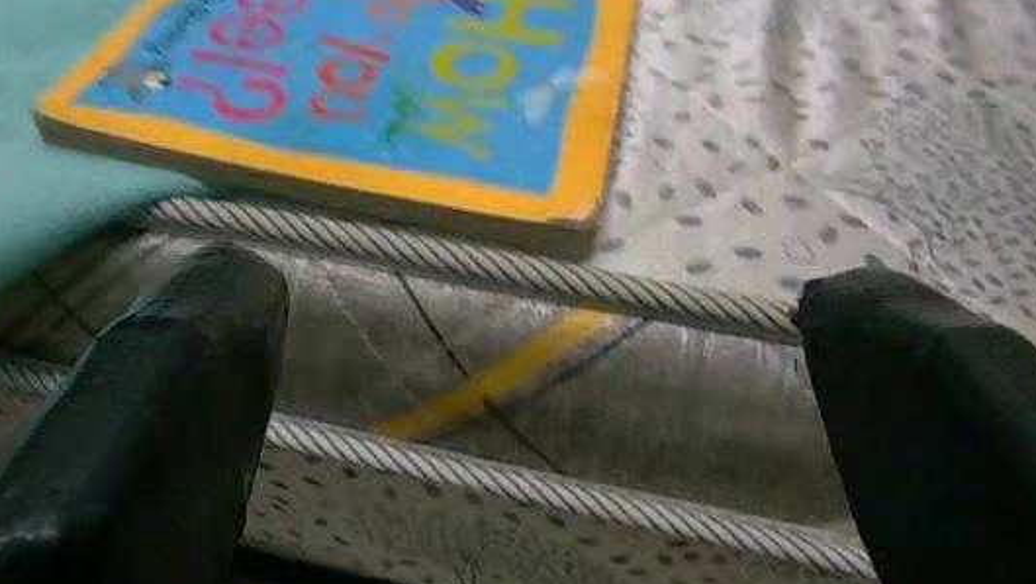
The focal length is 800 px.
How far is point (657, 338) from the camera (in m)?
0.237
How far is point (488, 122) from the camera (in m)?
0.281
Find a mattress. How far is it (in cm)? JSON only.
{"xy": [868, 83], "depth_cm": 32.1}
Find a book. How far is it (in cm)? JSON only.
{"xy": [373, 73], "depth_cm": 29.4}
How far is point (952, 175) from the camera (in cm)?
28.5
